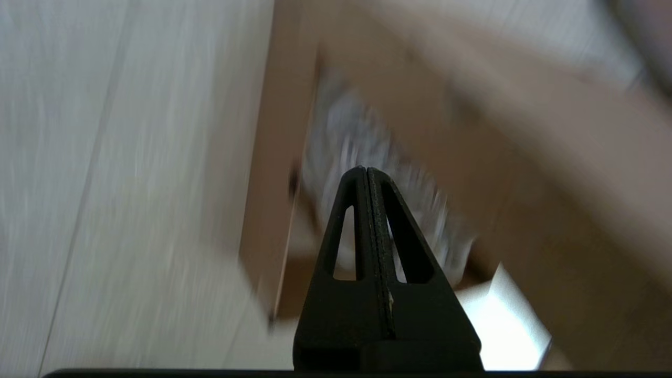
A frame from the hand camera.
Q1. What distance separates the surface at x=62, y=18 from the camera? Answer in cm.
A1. The depth is 23.0 centimeters.

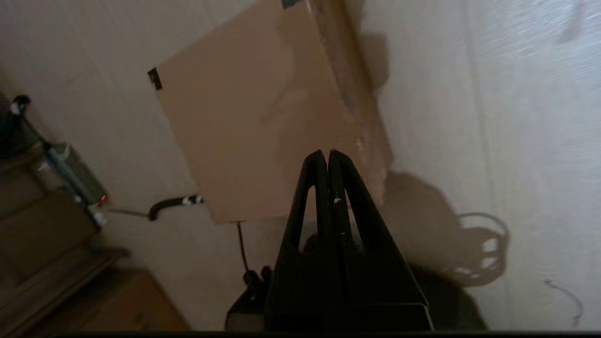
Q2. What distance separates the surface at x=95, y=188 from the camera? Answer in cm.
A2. The depth is 86.3 centimeters.

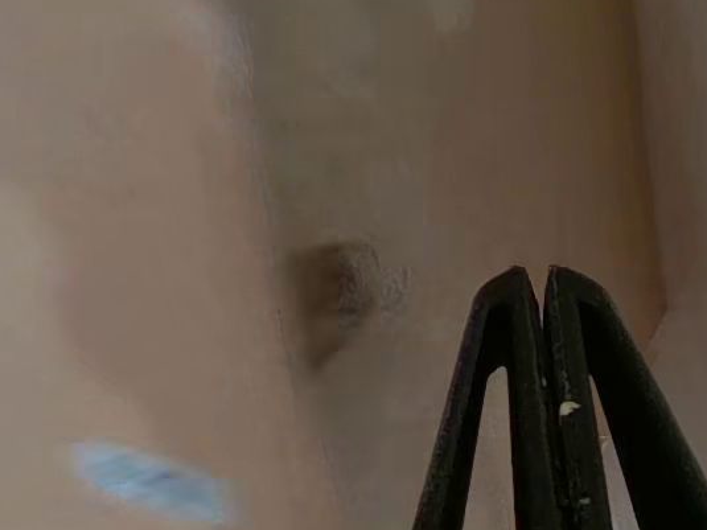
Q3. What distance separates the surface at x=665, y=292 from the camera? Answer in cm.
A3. The depth is 25.2 centimeters.

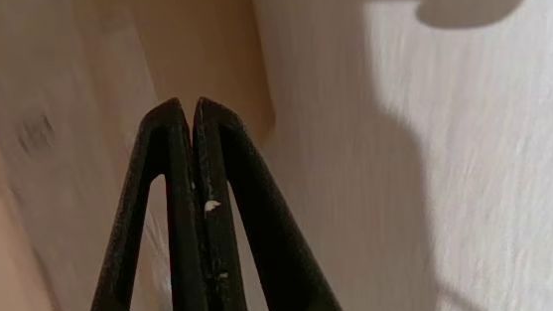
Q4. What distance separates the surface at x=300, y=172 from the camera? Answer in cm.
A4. The depth is 32.3 centimeters.

